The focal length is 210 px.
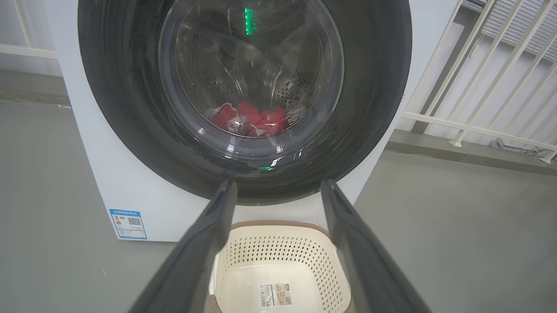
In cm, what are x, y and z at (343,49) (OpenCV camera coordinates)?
(10.5, -16.2, 33.3)

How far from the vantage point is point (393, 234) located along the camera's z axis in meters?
0.764

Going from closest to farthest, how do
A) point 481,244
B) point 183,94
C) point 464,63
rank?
point 183,94, point 481,244, point 464,63

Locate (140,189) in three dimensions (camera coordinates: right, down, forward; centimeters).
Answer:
(-30.3, 8.4, 46.3)

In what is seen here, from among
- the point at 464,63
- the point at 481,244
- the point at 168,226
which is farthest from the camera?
the point at 464,63

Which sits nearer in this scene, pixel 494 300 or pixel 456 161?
pixel 494 300

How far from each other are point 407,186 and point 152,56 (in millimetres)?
1165

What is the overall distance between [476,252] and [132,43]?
1.183m

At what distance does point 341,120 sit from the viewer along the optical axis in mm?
381

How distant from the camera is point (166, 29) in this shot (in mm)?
317

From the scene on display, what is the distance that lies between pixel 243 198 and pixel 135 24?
1.145 ft

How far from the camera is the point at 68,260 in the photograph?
49.3 centimetres

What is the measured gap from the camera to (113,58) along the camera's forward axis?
0.974ft

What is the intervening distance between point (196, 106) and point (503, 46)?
1813 millimetres

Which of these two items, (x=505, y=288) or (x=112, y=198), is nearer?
(x=112, y=198)

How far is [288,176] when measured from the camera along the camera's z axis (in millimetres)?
430

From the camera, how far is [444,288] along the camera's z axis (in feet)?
2.011

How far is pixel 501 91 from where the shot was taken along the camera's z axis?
4.478 ft

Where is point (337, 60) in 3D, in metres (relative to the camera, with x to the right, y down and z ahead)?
(0.101, -0.154, 0.355)

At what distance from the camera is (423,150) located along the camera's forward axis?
4.593ft

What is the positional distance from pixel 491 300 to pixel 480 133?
138.4 cm

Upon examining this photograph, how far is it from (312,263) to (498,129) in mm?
1894

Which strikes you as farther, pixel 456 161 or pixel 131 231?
pixel 456 161
